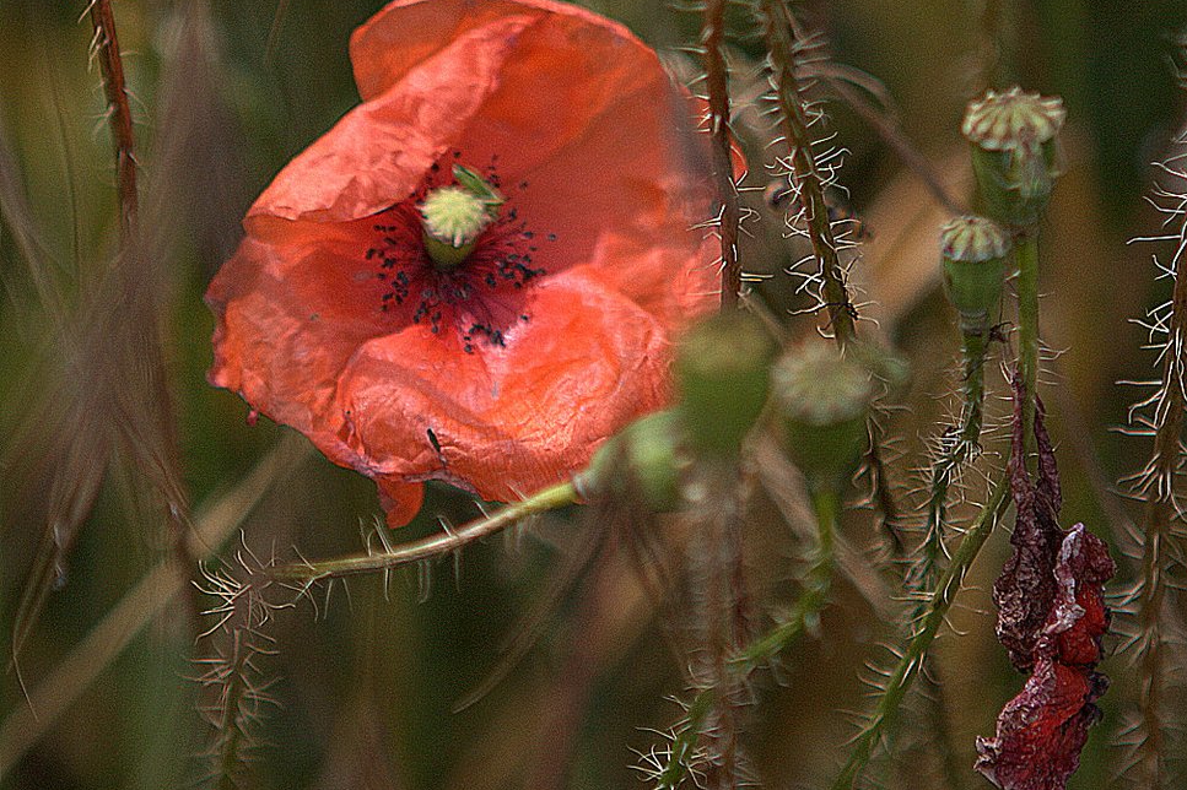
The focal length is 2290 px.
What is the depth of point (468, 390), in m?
0.262
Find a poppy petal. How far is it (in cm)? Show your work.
Pixel: (503, 393)
Endpoints: (318, 443), (668, 345)
Span in pixels = sqrt((668 - 318)**2 + (443 - 345)**2) = 363 px
Real span ~ 4.1 cm
Depth = focal length * real span / span in pixels = 2290 * 4.1 / 363 = 25.9 cm
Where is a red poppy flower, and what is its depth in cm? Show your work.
Pixel: (487, 281)
Endpoints: (333, 459), (622, 30)
Span in pixels = sqrt((622 - 333)**2 + (459 - 30)**2) = 517 px
Real span ~ 6.2 cm
Depth = focal length * real span / span in pixels = 2290 * 6.2 / 517 = 27.5 cm
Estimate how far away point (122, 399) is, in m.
0.227
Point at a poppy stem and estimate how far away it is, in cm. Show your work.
Pixel: (426, 546)
Endpoints: (269, 580), (577, 494)
Span in pixels = sqrt((577 - 269)**2 + (580 - 494)**2) = 320 px
Real span ~ 3.0 cm
Depth = focal length * real span / span in pixels = 2290 * 3.0 / 320 = 21.5 cm
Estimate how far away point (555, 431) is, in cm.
25.3
